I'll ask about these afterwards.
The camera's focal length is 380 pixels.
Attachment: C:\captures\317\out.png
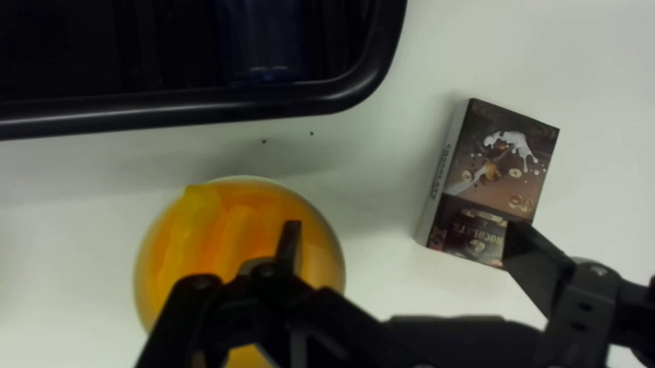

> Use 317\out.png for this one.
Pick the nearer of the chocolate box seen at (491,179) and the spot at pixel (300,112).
spot at pixel (300,112)
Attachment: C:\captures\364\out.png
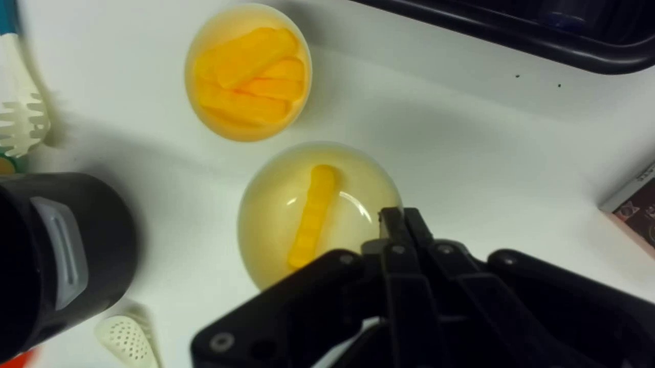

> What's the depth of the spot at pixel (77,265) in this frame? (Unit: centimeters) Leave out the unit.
21.4
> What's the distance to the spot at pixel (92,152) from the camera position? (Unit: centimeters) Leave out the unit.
29.8
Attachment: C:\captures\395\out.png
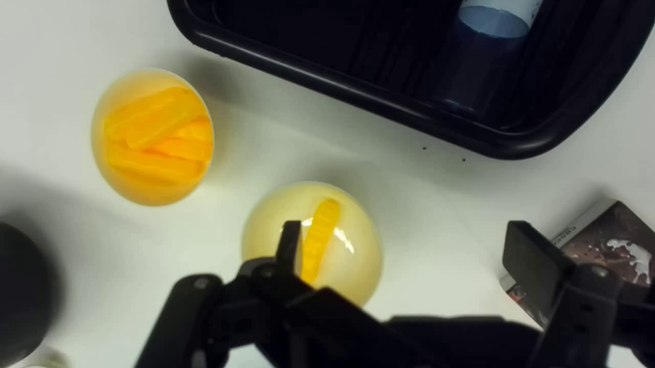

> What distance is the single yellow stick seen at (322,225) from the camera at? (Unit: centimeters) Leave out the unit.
21.8
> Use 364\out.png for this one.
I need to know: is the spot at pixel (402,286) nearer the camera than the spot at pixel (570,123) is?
Yes.
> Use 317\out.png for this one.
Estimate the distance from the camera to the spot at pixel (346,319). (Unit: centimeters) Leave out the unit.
8.7
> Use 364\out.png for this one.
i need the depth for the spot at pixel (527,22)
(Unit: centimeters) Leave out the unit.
19.6
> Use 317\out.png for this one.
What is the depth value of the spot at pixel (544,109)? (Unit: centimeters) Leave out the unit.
20.6
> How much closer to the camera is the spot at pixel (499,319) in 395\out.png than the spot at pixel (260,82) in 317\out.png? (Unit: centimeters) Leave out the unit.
5.7
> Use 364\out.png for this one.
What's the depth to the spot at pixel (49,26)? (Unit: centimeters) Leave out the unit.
29.3
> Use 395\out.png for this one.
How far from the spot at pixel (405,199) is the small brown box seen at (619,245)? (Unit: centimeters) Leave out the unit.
11.6
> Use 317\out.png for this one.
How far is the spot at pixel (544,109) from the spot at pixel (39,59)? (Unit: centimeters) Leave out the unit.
25.1
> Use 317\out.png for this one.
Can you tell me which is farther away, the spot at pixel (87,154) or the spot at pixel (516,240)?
spot at pixel (87,154)
